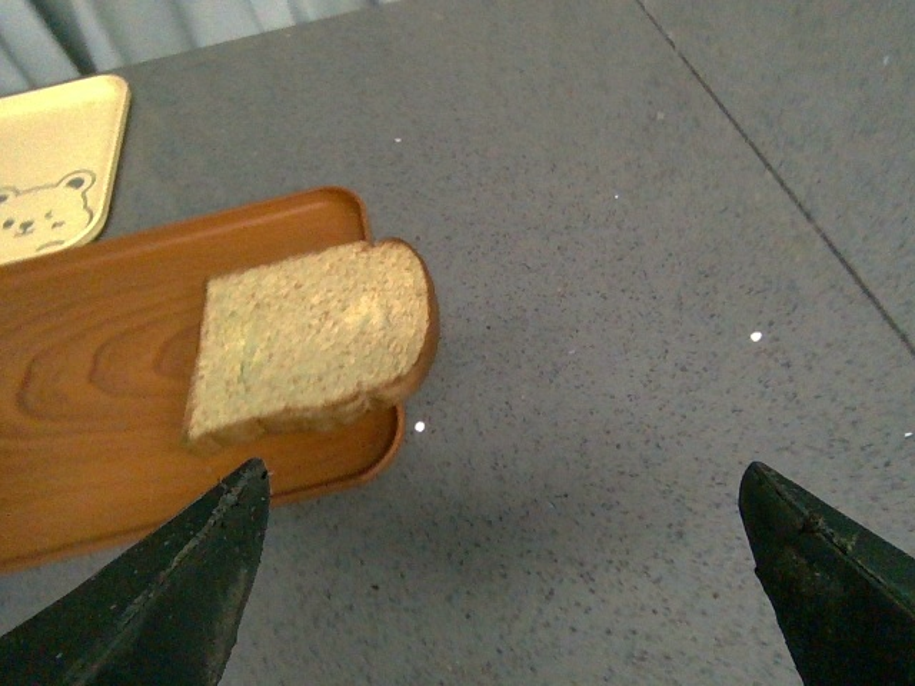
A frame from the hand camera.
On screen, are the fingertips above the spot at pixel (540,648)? Yes.
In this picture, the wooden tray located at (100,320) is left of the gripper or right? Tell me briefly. Left, no doubt.
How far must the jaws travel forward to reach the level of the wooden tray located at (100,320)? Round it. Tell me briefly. About 26cm, forward only.
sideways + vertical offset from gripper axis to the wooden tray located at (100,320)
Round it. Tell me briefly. Move 25cm to the left and 10cm down.
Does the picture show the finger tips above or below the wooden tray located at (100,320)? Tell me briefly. The finger tips appear below the wooden tray located at (100,320) in the picture.
